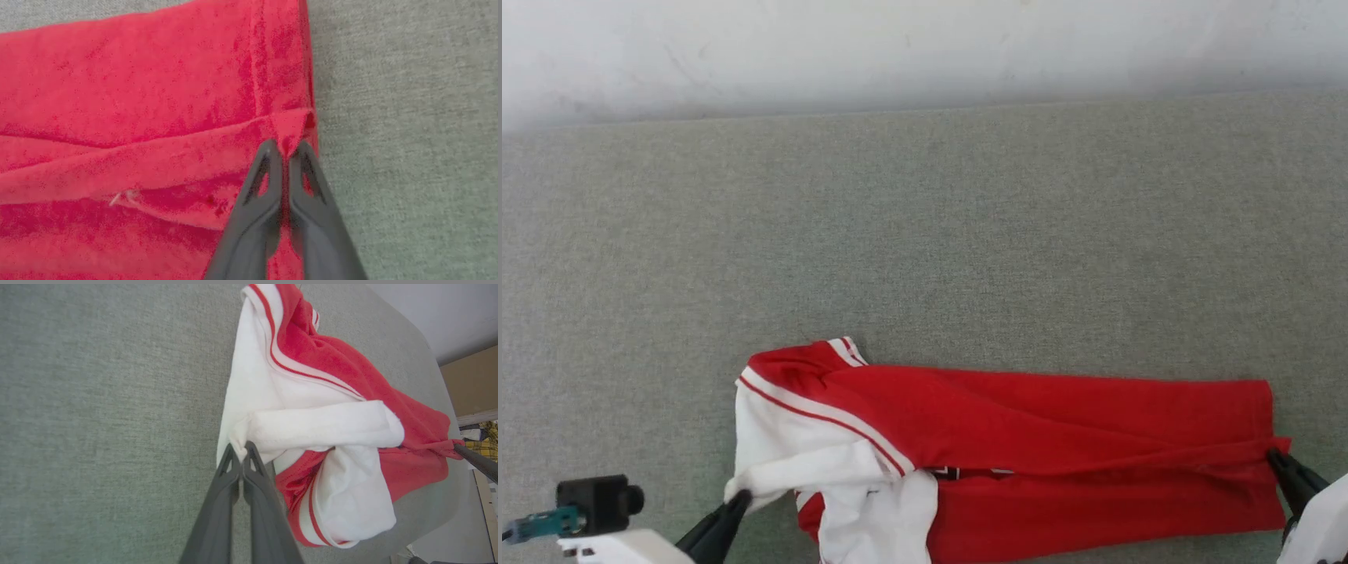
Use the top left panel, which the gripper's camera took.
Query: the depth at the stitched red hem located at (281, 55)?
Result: 11.3 cm
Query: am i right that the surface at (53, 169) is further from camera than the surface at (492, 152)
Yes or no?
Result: yes
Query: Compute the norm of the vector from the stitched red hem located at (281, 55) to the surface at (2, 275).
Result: 13.0 cm
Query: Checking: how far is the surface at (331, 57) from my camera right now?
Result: 12.4 cm
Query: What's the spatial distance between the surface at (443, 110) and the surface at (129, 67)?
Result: 11.0 cm
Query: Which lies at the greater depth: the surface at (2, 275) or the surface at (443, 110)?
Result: the surface at (2, 275)
